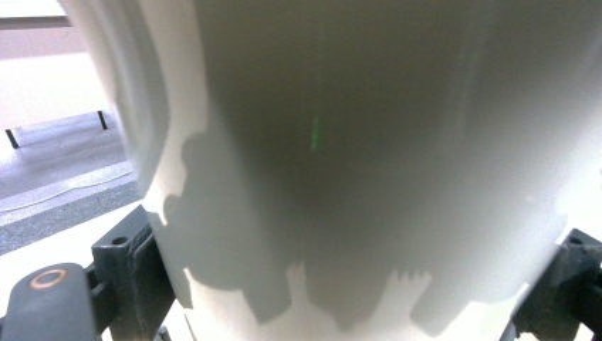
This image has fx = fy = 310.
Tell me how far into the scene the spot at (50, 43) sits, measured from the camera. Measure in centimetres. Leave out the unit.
112.8
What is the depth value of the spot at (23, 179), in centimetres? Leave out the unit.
143.2
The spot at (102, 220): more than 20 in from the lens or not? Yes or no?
no
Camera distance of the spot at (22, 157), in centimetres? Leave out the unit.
158.7
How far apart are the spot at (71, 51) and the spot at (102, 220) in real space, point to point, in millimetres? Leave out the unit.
1246
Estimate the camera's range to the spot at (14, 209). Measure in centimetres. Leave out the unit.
126.5
